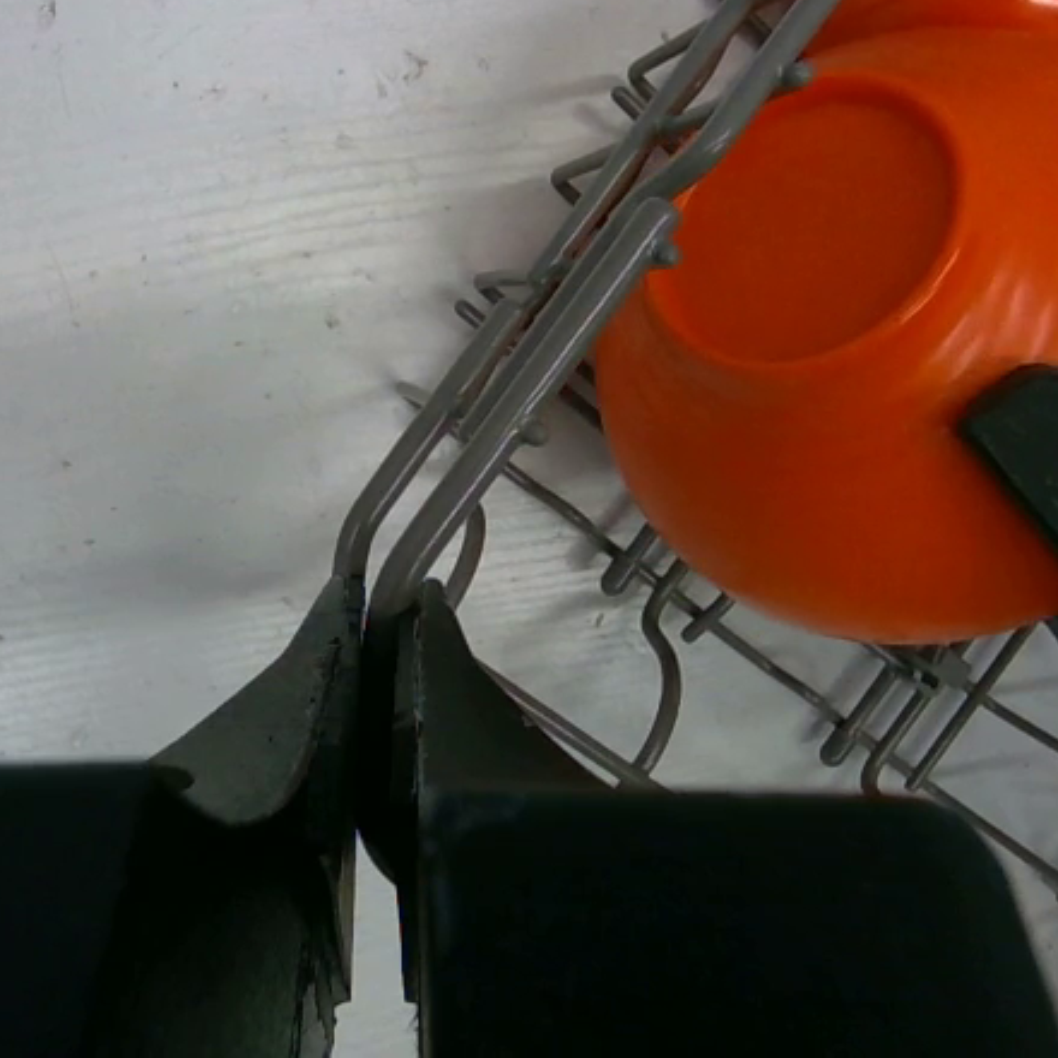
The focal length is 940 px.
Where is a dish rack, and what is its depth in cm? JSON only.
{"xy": [636, 222], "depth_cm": 12.1}
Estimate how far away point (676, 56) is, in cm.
21.2
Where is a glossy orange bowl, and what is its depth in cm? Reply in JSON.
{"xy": [917, 229], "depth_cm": 12.7}
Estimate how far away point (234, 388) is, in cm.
20.3
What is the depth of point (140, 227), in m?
0.194
